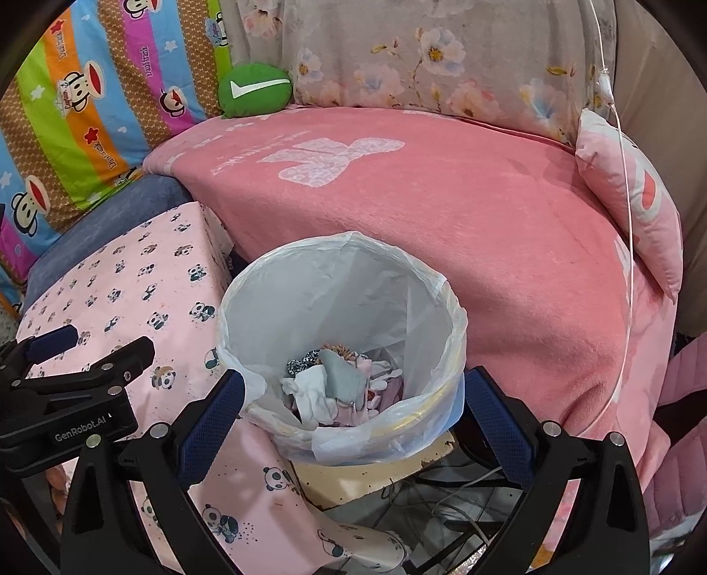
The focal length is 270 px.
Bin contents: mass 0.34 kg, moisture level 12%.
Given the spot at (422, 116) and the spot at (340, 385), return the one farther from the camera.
spot at (422, 116)

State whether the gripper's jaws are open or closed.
The gripper's jaws are open.

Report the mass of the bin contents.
The bin contents have a mass of 0.34 kg.

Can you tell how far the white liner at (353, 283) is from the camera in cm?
37.5

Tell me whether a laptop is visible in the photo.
No, there isn't one.

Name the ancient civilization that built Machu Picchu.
The Inca

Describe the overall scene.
A lined bin holding a small pile of fabric items stands in a room, with black gripper jaws in the foreground. Behind it is a surface covered by a pink blanket, with a floral cloth at the back and a green cushion in the corner. On the left are a panda-print cover and a colourful striped fabric with cartoon monkeys.

